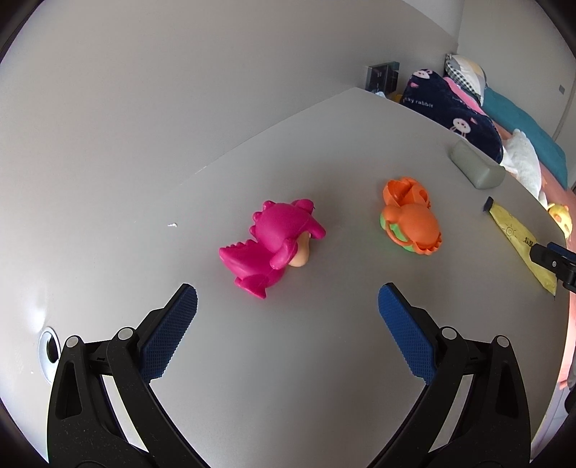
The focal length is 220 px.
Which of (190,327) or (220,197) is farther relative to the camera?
(220,197)

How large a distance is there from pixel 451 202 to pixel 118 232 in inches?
12.80

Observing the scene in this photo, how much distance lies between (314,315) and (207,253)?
0.09m

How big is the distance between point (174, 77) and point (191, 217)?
0.12 metres

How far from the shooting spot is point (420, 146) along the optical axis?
229 mm

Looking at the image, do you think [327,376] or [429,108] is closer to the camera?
[327,376]

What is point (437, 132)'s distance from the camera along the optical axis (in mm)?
254

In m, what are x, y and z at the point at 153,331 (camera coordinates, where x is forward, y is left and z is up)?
(0.066, 0.051, -0.039)

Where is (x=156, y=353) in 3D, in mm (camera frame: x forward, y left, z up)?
(63, 50, -47)

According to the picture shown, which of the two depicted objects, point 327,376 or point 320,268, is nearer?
point 327,376

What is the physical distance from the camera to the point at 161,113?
0.14 m

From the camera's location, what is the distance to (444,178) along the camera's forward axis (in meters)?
0.20

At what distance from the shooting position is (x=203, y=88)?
0.512ft

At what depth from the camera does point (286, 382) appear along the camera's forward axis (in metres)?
0.11

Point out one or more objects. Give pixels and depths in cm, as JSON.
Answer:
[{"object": "pink dinosaur toy", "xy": [270, 245], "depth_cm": 12.3}]

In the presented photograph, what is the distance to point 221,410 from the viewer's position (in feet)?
0.32

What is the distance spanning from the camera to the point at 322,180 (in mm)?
194
